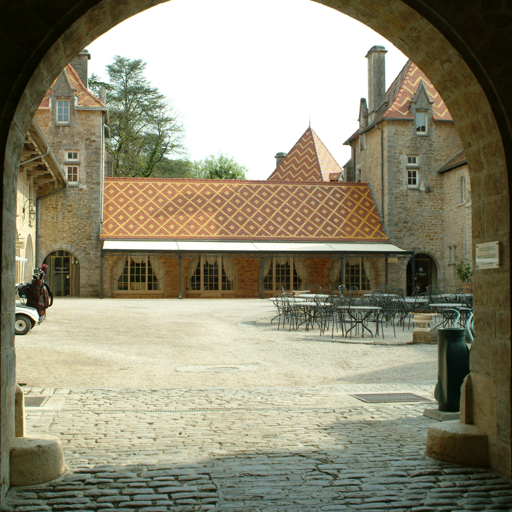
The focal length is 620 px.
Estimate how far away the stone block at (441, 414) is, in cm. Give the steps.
Endpoints: (423, 411), (459, 418)
True size ~ 32.3 cm
Size in pixels = sqrt((459 - 423)**2 + (418 - 411)**2) = 37 px
Distance from the camera = focal length * true size / size in pixels = 620 * 32.3 / 37 = 541.2 cm
